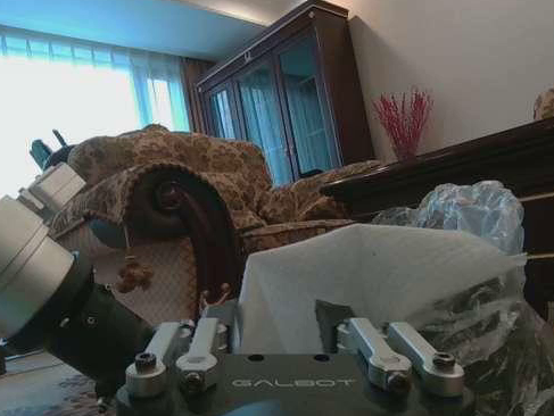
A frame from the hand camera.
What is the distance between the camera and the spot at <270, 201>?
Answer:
approx. 209.5 centimetres
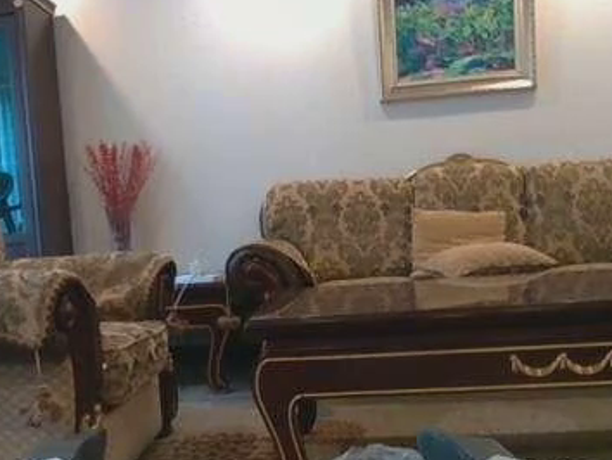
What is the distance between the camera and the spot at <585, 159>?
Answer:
approx. 374.1 centimetres
